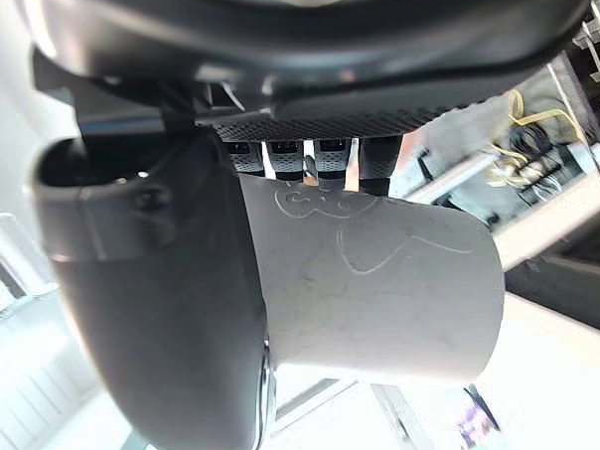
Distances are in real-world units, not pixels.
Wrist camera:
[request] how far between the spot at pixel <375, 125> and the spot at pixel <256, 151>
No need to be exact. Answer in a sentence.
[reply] The vector from the spot at pixel <375, 125> to the spot at pixel <256, 151> has a length of 6 centimeters.
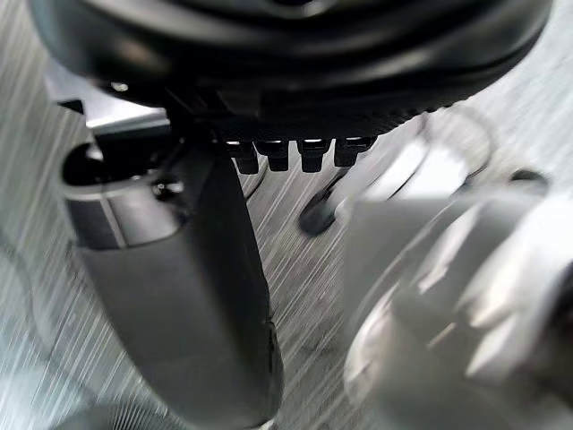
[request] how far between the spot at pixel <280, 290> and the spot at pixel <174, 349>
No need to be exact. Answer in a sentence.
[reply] The vector from the spot at pixel <280, 290> to the spot at pixel <174, 349> has a length of 62 centimeters.
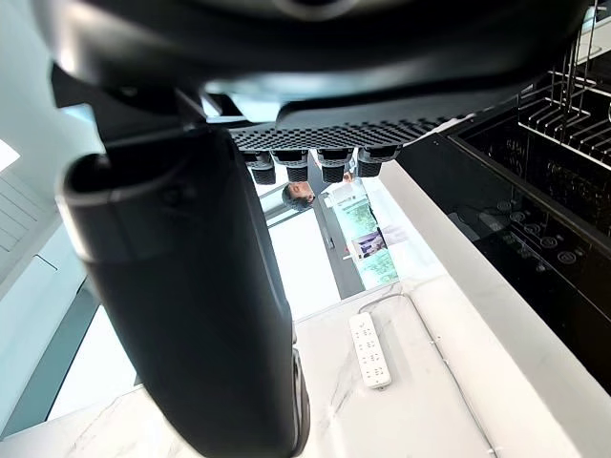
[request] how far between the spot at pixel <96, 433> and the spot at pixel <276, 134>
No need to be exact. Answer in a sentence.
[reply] The vector from the spot at pixel <96, 433> to the spot at pixel <276, 134> has a length of 151 centimeters.
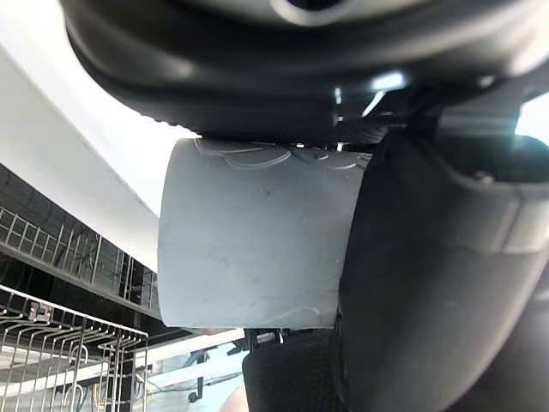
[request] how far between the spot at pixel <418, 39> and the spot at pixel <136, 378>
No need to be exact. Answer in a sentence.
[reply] The vector from the spot at pixel <418, 39> to the spot at pixel <136, 378> has a length of 70 centimeters.
